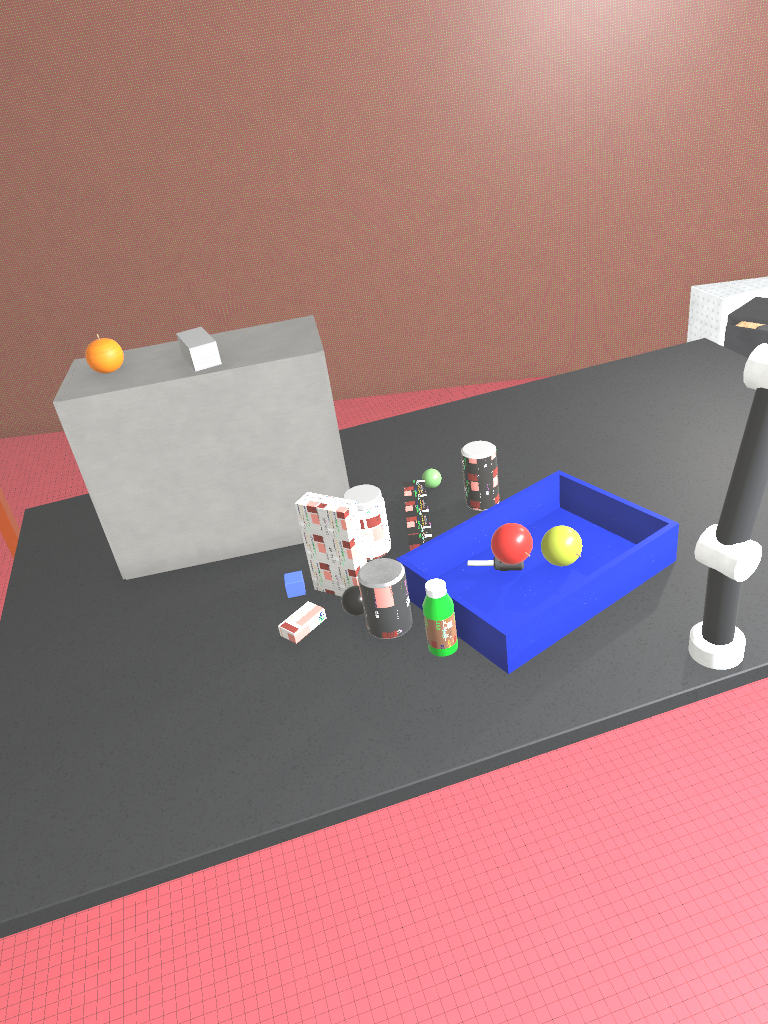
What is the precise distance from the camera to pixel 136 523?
1405mm

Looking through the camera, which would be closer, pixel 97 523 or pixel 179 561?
pixel 179 561

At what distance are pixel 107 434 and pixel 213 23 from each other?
8.757ft

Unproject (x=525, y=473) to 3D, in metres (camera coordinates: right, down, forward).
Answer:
(0.290, -0.079, 1.591)

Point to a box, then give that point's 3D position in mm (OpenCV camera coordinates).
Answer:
(302,622), at (-131, 178, 1250)

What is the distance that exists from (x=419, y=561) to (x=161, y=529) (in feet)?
1.60

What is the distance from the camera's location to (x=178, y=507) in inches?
55.22

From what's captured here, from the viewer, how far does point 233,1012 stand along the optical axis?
5.157 ft

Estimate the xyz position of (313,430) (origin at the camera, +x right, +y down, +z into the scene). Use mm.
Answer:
(-124, -144, 1369)

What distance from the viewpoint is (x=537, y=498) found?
1.42 meters

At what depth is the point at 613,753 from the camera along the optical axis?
197.5 cm

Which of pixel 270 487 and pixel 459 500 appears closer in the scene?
pixel 270 487

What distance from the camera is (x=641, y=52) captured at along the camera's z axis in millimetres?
3201

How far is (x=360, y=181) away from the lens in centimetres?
350.1

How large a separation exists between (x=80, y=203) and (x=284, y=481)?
9.349 ft

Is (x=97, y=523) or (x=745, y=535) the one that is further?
(x=97, y=523)

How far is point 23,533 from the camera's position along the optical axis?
65.55 inches

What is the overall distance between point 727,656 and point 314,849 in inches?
46.96
